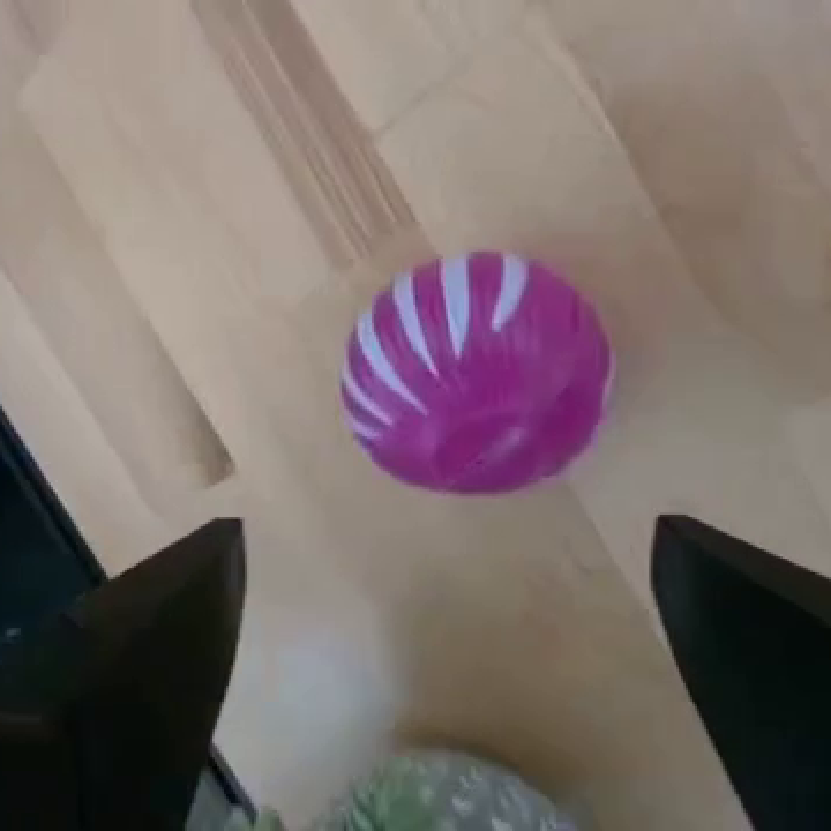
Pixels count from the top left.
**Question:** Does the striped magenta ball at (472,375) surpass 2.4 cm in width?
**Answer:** Yes.

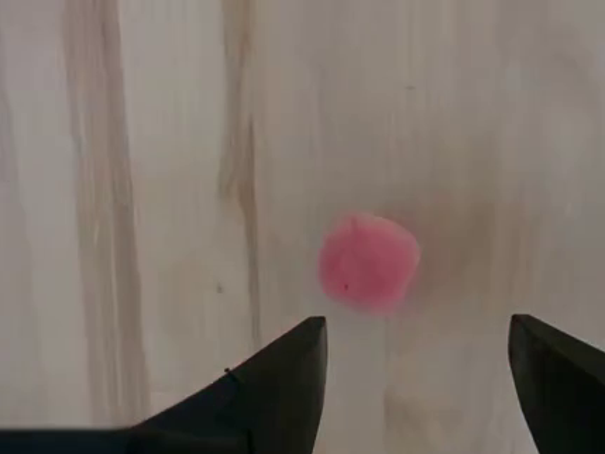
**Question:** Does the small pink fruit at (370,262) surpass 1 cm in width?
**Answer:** Yes.

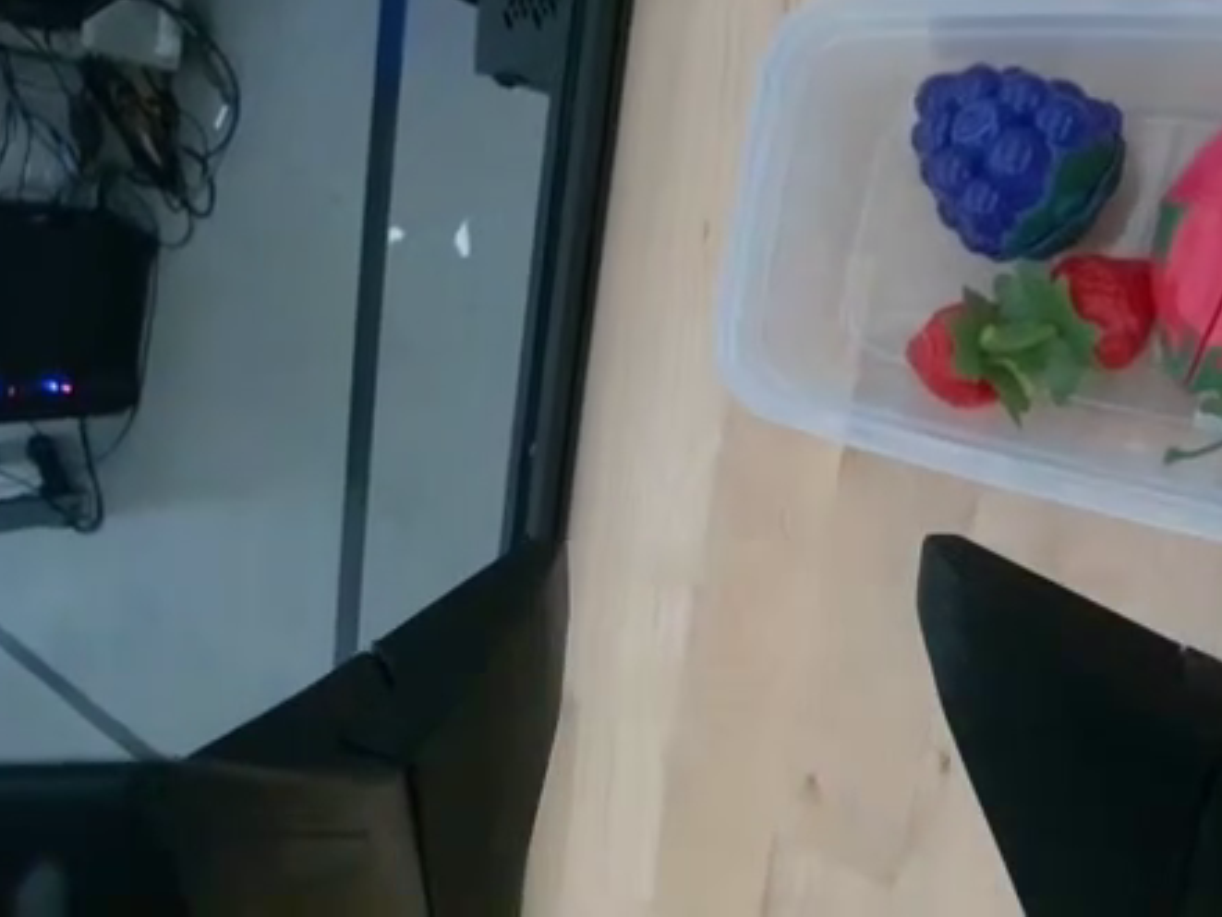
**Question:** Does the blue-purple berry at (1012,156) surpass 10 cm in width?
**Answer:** No.

